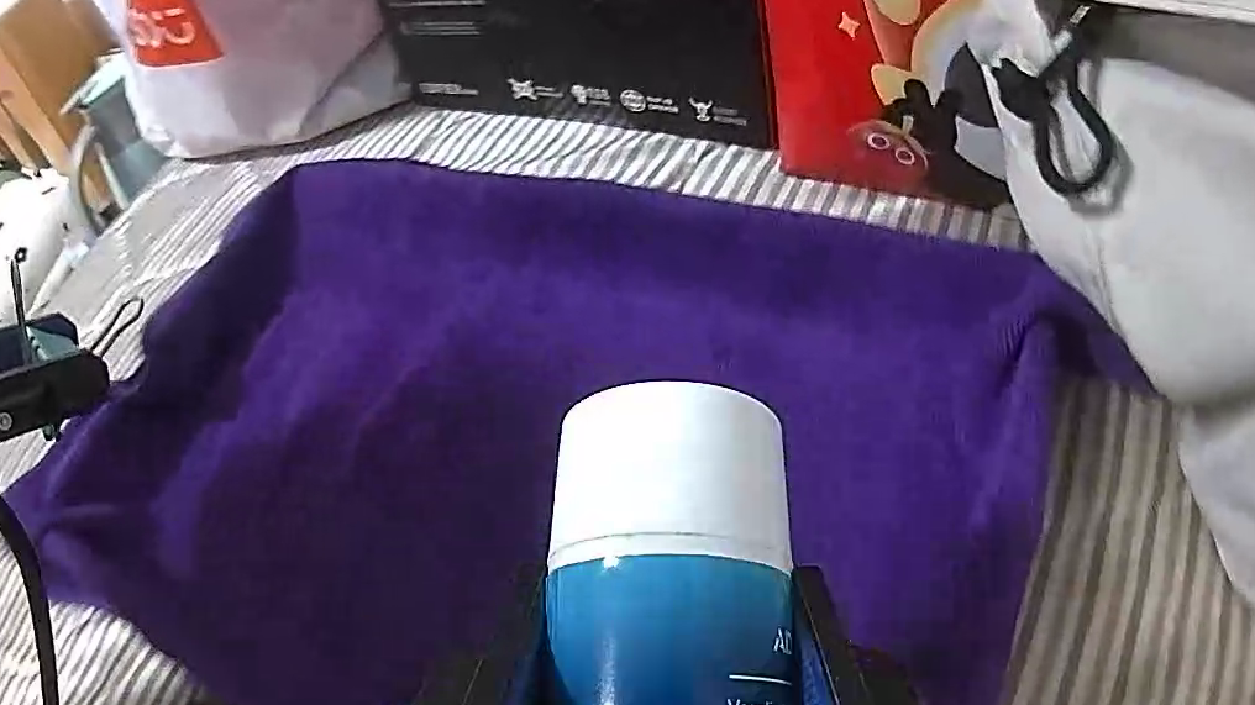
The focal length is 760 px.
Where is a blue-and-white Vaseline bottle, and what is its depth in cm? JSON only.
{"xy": [670, 671], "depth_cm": 8.9}
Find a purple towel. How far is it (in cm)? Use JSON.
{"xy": [314, 498], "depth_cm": 24.9}
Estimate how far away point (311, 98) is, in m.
0.370
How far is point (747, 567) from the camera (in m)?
0.098
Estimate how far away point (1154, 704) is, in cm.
16.7
